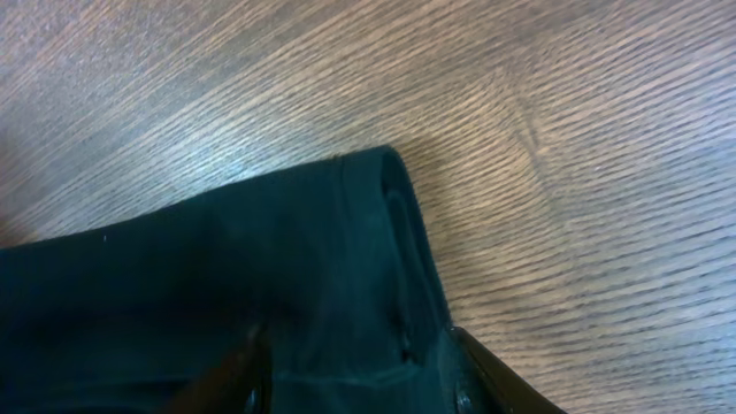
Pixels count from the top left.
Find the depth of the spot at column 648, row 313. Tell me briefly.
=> Roughly 4.7 inches from the viewpoint.
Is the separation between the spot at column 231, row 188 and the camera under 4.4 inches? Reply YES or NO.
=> NO.
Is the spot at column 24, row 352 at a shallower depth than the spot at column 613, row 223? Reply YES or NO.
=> NO.
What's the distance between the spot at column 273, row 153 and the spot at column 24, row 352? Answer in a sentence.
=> My estimate is 7.7 inches.
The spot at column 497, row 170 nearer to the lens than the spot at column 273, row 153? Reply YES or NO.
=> YES.
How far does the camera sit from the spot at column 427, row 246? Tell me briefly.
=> Depth: 5.4 inches.
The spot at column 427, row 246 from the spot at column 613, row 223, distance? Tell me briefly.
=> Best guess: 2.4 inches.
